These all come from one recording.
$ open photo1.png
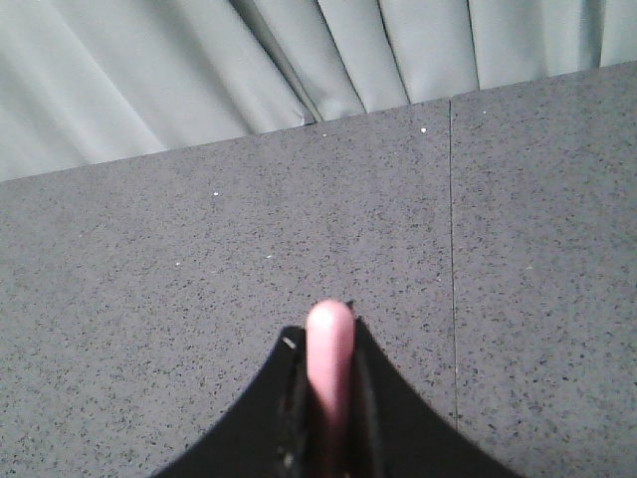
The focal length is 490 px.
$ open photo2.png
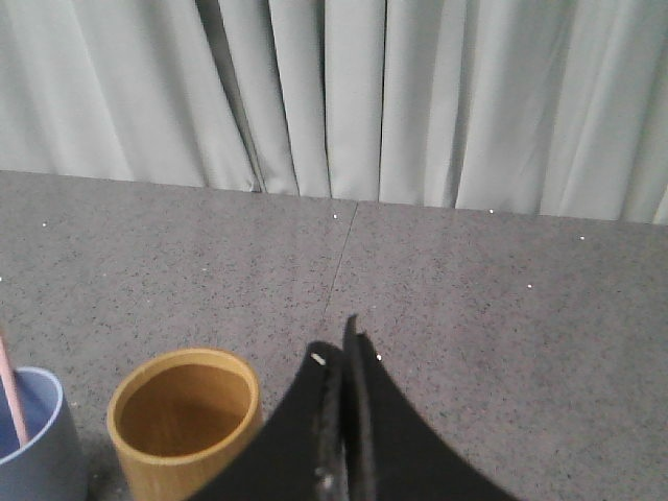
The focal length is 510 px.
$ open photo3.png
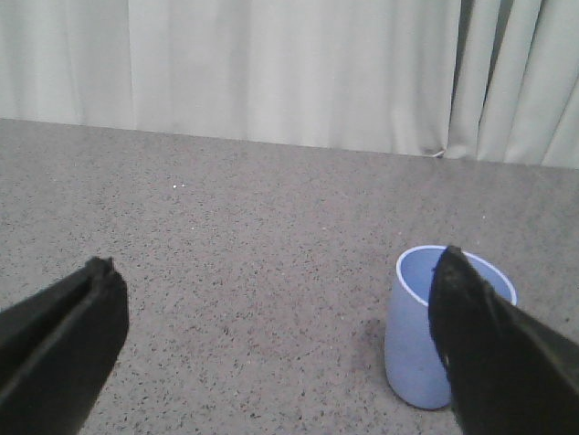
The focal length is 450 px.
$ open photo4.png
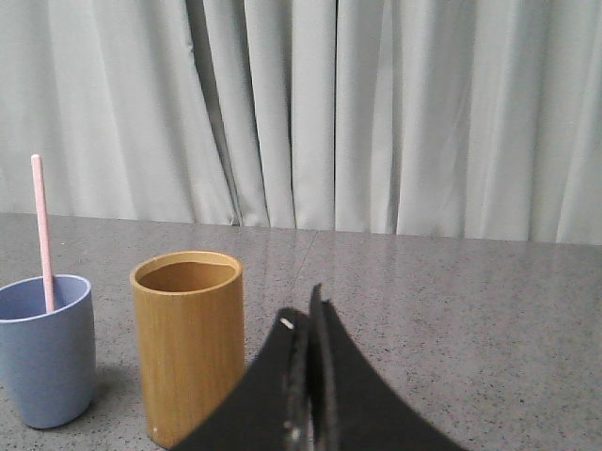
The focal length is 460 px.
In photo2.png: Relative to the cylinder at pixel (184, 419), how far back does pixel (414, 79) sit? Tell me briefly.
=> Close to 312mm.
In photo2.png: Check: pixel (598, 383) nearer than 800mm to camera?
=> Yep
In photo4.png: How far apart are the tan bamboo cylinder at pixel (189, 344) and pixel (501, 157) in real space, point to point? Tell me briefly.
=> About 603mm, straight-line.
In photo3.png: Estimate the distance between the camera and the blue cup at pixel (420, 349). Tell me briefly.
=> Somewhere near 305mm.
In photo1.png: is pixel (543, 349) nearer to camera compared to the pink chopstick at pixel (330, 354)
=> Nope
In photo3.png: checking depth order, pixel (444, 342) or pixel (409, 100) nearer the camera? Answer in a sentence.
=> Pixel (444, 342) is the nearer one.
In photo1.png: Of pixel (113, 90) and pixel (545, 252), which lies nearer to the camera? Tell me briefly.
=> Closer: pixel (545, 252)
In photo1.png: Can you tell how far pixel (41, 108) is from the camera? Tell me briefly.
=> Roughly 625mm.
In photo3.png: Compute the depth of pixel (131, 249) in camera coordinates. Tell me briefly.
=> Roughly 476mm.
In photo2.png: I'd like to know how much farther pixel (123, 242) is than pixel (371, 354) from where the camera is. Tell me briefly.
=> 555mm more distance.
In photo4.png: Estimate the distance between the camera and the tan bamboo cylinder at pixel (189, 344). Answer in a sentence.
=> That's 323mm.
